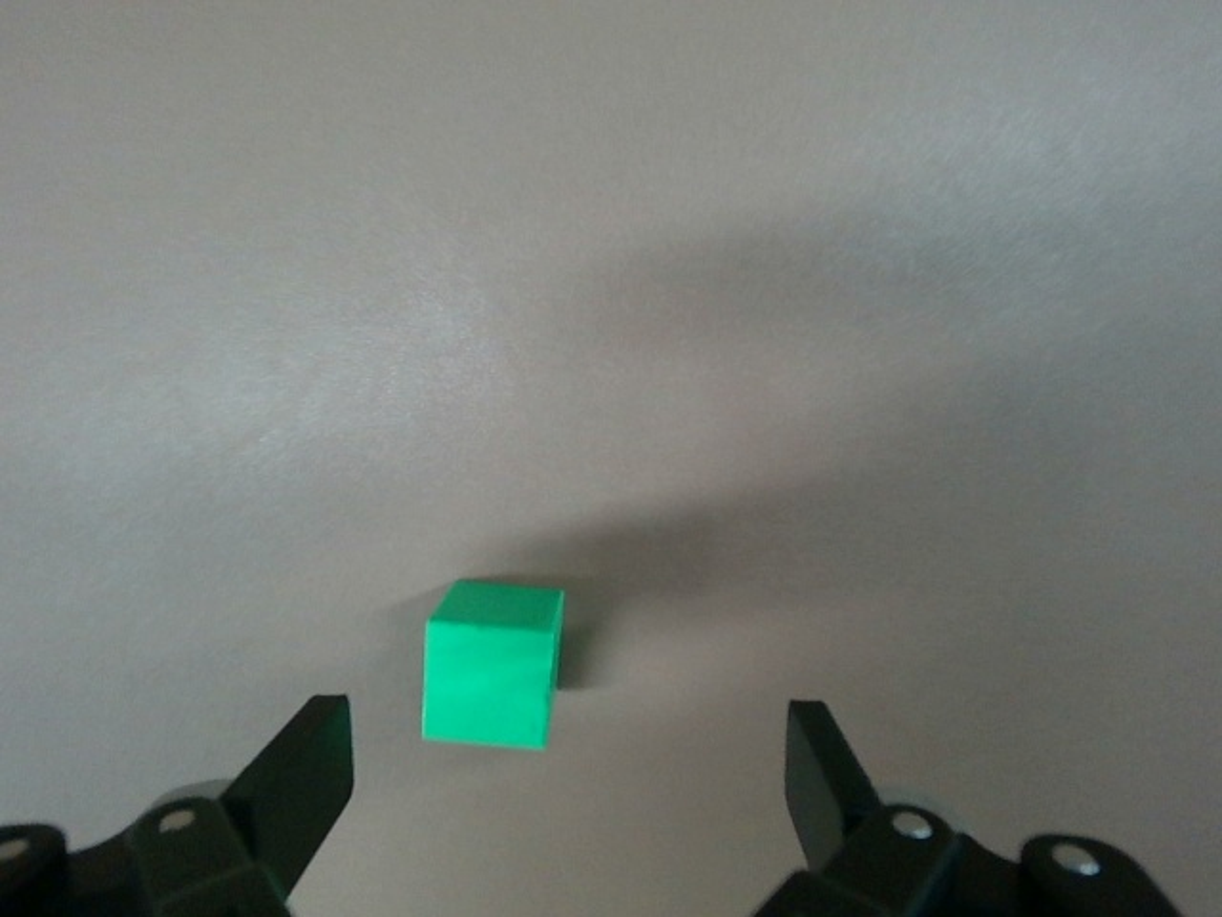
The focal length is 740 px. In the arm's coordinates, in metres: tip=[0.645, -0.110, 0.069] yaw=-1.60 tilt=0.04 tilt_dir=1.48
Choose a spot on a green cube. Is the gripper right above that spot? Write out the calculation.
Green cube: pixel (493, 631)
Spot straight below the gripper: (592, 642)
Gap right in the picture ≈ -0.024 m
Gap up in the picture ≈ 0.013 m
Picture right, in the arm's axes = (cos(yaw), sin(yaw)) = (cos(-1.60), sin(-1.60)) = (-0.029, -1.000)
Picture up, in the arm's axes = (-sin(yaw), cos(yaw)) = (1.000, -0.029)
Move = gap right × picture right + gap up × picture up = -0.024 × (-0.029, -1.000) + 0.013 × (1.000, -0.029) = (0.014, 0.024) m
Target = tip + move = (0.645, -0.110) + (0.014, 0.024) = (0.659, -0.086) m
Distance to move = √(0.014² + 0.024²) = 0.028 m
Lined up (within 0.02 m)? 0.028 ≥ 0.02, so no
